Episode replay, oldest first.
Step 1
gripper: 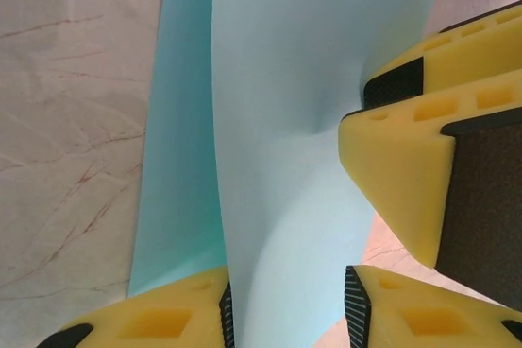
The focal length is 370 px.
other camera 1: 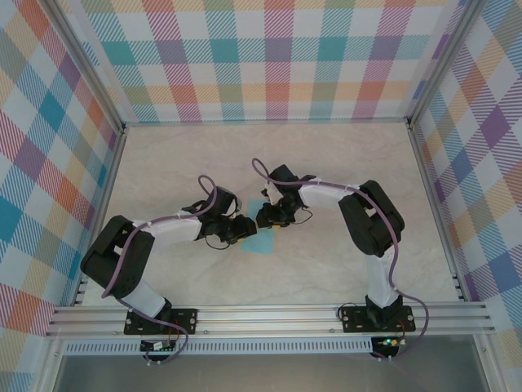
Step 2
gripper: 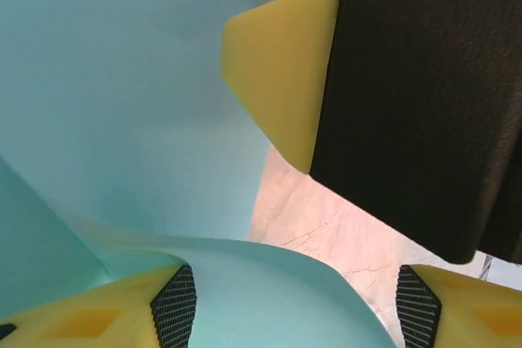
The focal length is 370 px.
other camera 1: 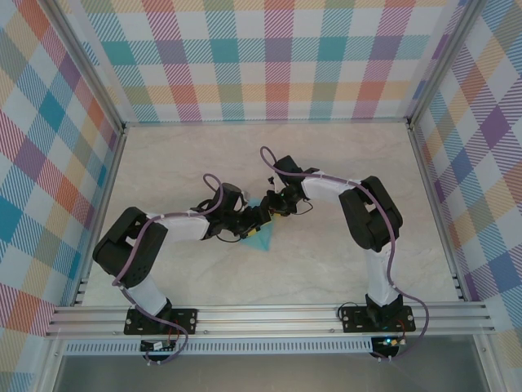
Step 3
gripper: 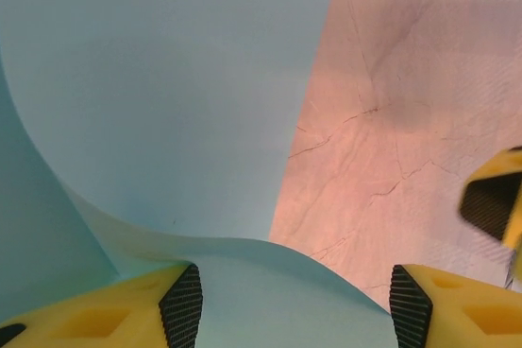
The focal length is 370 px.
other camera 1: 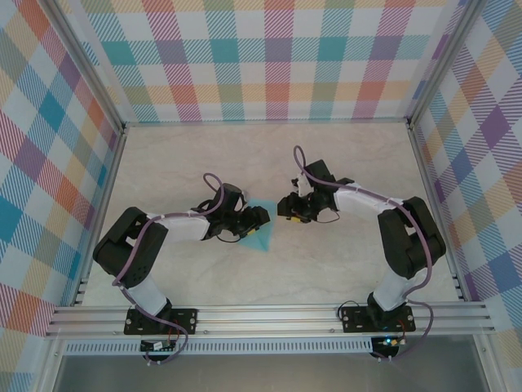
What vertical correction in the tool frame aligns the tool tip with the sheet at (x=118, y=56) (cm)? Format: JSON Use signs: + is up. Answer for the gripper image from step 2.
{"up_cm": 5.3}
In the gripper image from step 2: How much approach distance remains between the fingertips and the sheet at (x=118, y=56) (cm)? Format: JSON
{"result_cm": 1.7}
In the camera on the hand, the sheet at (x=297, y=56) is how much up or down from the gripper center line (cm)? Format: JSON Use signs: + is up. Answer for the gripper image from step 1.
{"up_cm": 4.9}
